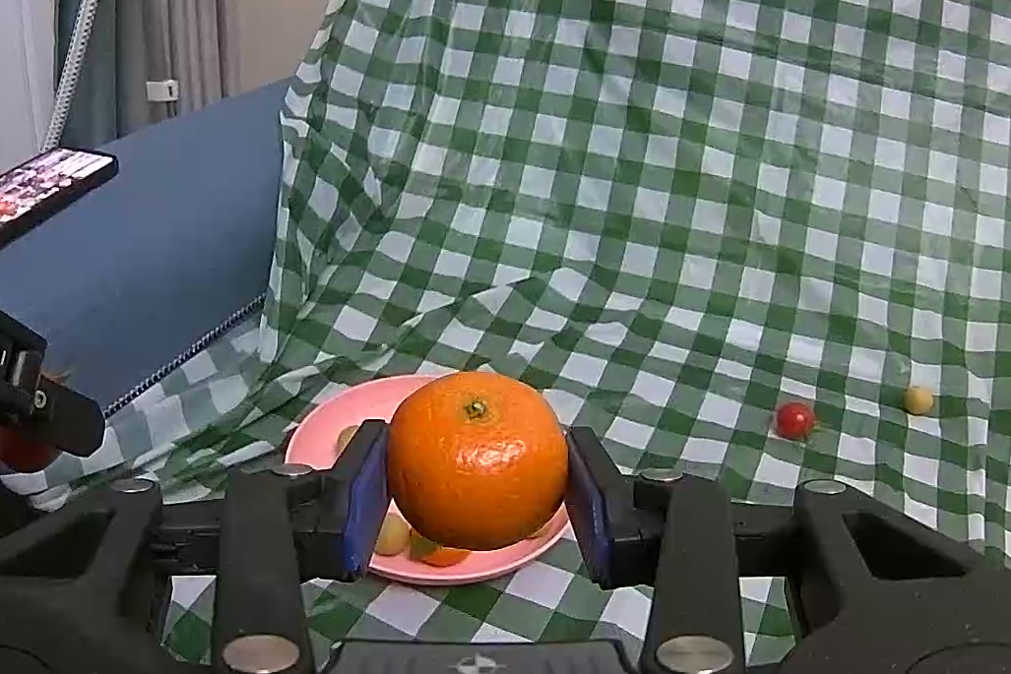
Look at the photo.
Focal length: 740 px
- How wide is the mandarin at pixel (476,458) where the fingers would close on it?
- 3.2 cm
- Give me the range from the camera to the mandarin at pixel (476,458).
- 12.3 cm
